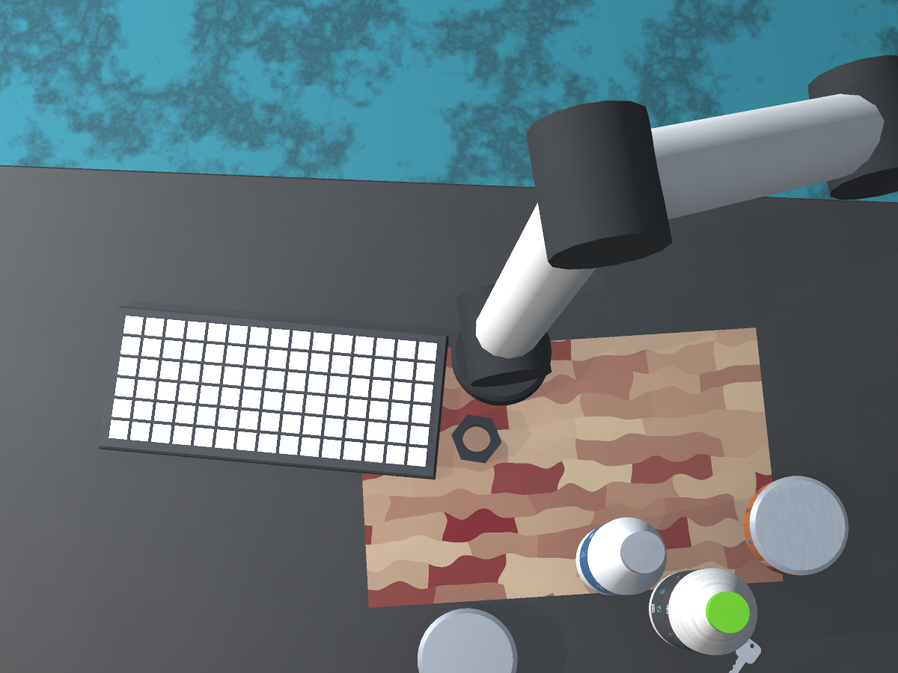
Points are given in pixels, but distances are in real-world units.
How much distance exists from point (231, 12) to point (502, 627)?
1.36m

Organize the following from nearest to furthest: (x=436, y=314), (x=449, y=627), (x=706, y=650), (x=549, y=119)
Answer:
(x=549, y=119) → (x=706, y=650) → (x=449, y=627) → (x=436, y=314)

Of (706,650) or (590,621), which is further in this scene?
(590,621)

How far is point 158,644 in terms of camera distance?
1.19 m

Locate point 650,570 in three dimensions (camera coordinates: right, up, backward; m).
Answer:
(0.144, -0.167, -0.971)

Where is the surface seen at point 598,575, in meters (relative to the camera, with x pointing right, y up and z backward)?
(0.116, -0.186, -1.058)

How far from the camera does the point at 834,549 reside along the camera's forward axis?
3.824 ft

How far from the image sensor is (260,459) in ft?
3.96

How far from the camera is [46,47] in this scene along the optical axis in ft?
7.20

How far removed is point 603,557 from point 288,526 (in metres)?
0.31

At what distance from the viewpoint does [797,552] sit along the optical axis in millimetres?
1165

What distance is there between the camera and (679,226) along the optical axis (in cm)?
125.7

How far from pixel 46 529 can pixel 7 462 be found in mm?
71

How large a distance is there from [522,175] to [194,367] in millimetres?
1025

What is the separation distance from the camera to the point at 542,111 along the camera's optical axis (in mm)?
2163

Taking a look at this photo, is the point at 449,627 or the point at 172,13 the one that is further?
the point at 172,13

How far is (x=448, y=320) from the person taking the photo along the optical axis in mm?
1243

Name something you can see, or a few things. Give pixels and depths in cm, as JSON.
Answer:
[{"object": "key", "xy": [746, 655], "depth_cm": 118.1}, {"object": "bottle", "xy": [703, 611], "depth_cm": 102.5}]
